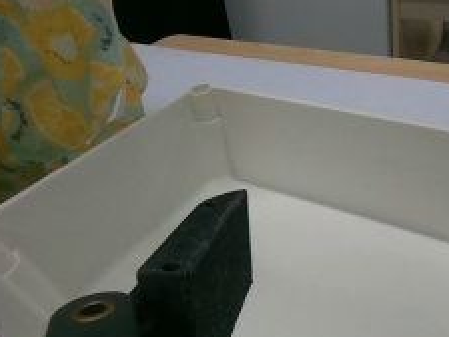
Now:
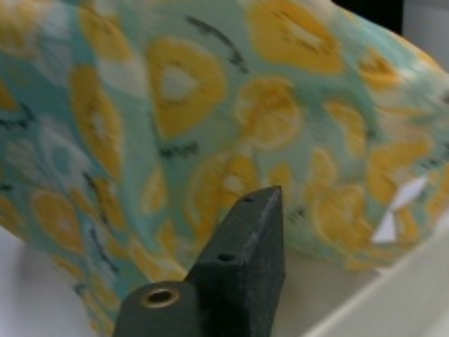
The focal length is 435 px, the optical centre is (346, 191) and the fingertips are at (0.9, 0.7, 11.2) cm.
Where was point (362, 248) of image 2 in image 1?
[82, 137]
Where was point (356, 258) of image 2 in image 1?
[79, 147]
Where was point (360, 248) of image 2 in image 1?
[81, 138]
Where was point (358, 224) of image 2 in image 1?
[65, 112]
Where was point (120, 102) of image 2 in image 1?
out of view
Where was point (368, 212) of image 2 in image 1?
[60, 93]
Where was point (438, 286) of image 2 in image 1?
[175, 164]
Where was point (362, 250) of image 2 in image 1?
[83, 139]
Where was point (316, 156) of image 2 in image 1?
[2, 55]
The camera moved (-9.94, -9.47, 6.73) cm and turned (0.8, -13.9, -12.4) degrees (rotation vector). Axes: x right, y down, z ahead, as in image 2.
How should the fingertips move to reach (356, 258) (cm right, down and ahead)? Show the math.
Same point in image 1: (79, 147)
Lens distortion: small
Without the rotation = (79, 147) rotated by (-0.8, 13.9, 12.4) degrees = (220, 118)
Parallax in y = 118 - 258 = -140 px
Pixels from centre = 118 - 191 = -73 px
Depth = (focal length × move down - pixels from centre × move ahead) / parallax = (435 × (-9.47) - (-73) × 6.73) / (-140) = (-4119.45 - (-491.29)) / (-140) = -3628.16 / (-140) = 25.9 cm
Right of the camera = (x - centre x) × depth / focal length = (356 - 346) × 25.9 / 435 = 0.6 cm
Down from the camera = (y - centre y) × depth / focal length = (258 - 191) × 25.9 / 435 = 4.0 cm
Offset = (right, down, depth) - fingertips = (0.6, 4.0, 25.9) - (0.9, 0.7, 11.2) = (-0.3, 3.3, 14.7) cm
Would closing now pinch that exact spot? no
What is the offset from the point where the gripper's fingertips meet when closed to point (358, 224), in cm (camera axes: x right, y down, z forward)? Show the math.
Same point in image 1: (65, 112)
Lens distortion: small
Without the rotation = (65, 112) rotated by (-0.8, 13.9, 12.4) degrees = (216, 85)
Parallax in x = 216 - 358 = -142 px
Pixels from centre = 216 - 346 = -130 px
Depth = (focal length × move right - pixels from centre × move ahead) / parallax = (435 × (-9.94) - (-130) × 6.73) / (-142) = (-4323.9 - (-874.9)) / (-142) = -3449 / (-142) = 24.3 cm
Right of the camera = (x - centre x) × depth / focal length = (358 - 346) × 24.3 / 435 = 0.7 cm
Down from the camera = (y - centre y) × depth / focal length = (224 - 191) × 24.3 / 435 = 1.8 cm
Offset = (right, down, depth) - fingertips = (0.7, 1.8, 24.3) - (0.9, 0.7, 11.2) = (-0.2, 1.1, 13.1) cm
Would closing now pinch that exact spot? no
